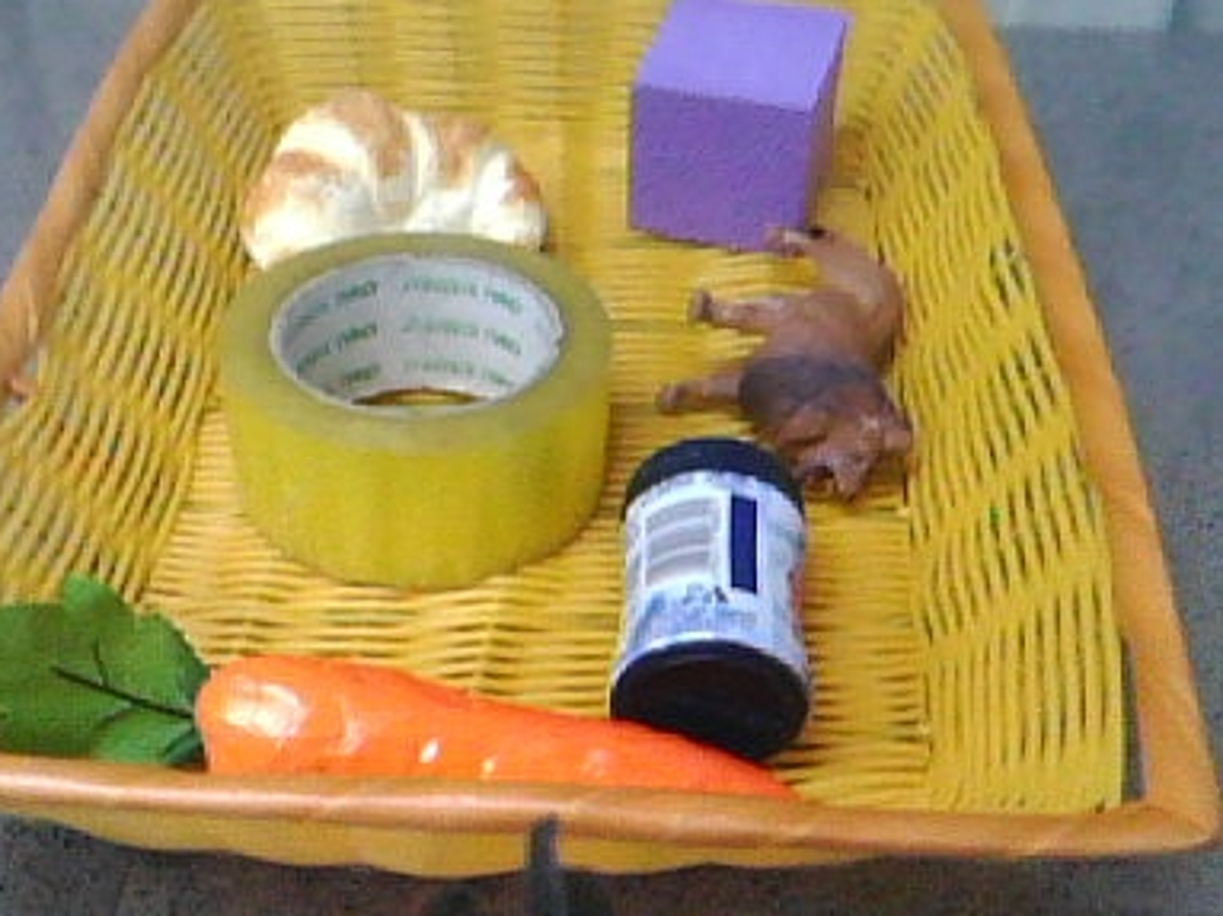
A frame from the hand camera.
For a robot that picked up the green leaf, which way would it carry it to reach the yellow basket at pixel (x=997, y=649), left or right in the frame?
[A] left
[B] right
[B]
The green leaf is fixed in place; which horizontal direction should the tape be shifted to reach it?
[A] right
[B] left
[B]
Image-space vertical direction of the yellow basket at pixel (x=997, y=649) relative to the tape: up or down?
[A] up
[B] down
[B]
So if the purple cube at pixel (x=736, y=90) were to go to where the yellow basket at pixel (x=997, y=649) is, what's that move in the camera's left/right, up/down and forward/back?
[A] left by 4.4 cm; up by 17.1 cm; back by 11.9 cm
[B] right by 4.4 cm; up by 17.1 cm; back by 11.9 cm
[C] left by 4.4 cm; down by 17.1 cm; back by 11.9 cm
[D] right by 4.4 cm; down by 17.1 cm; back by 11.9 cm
[D]
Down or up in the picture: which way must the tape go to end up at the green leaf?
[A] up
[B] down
[B]
